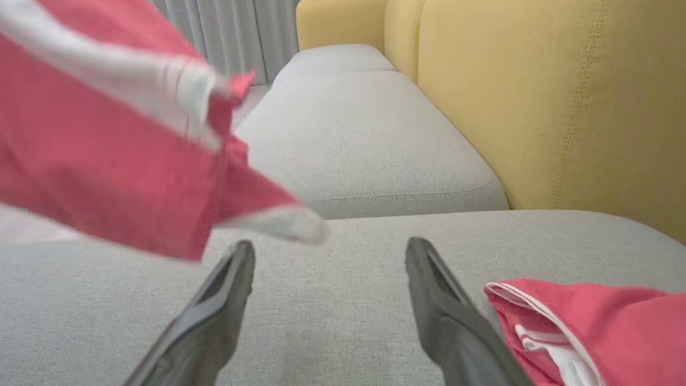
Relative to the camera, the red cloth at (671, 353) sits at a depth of 222mm.
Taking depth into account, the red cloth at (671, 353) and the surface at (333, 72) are 1483mm apart.
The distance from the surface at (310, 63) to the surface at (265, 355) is 1845mm.
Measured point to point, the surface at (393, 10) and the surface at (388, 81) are 1076mm apart.
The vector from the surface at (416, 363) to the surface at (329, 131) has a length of 605mm.
